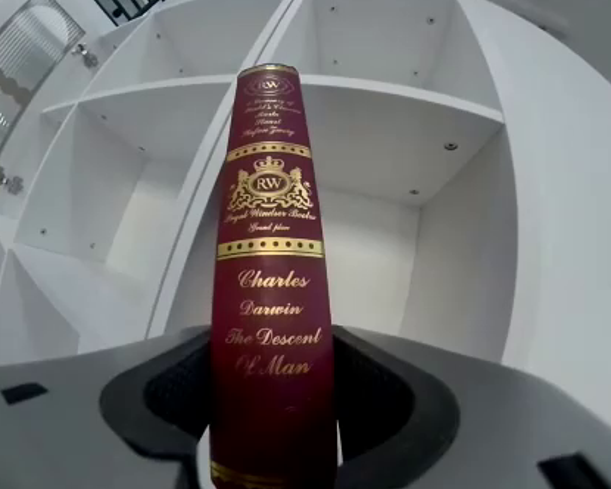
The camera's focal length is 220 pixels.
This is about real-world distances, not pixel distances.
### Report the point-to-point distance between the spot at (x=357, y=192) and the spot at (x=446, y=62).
about 29.8 cm

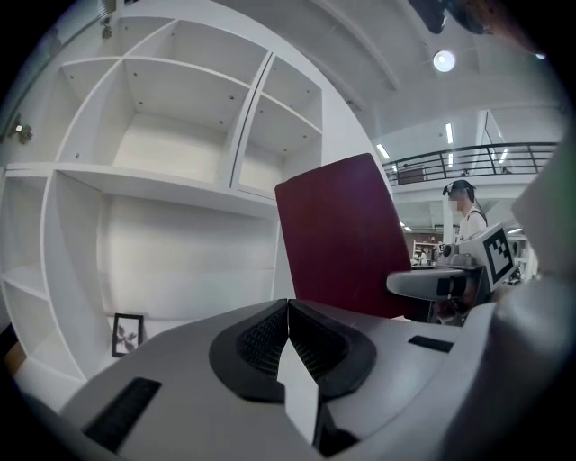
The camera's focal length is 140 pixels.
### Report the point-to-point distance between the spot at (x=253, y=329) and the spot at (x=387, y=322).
about 7.2 cm

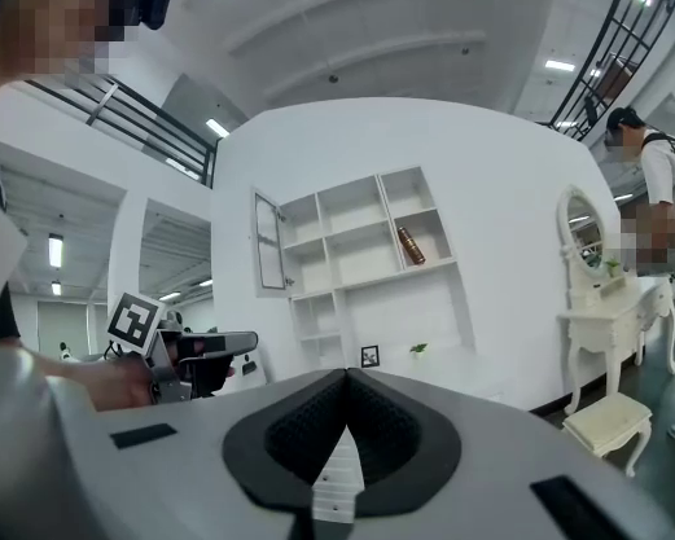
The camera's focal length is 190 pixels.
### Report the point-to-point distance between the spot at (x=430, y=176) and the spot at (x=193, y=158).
about 292.6 cm

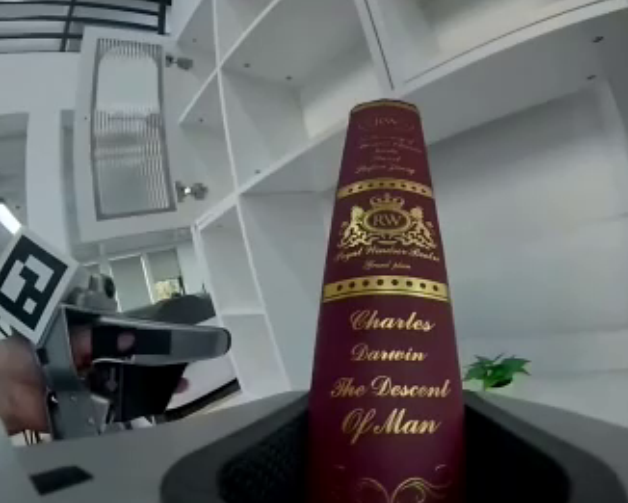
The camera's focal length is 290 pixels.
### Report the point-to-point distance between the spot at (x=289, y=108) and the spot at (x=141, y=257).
about 527.1 cm

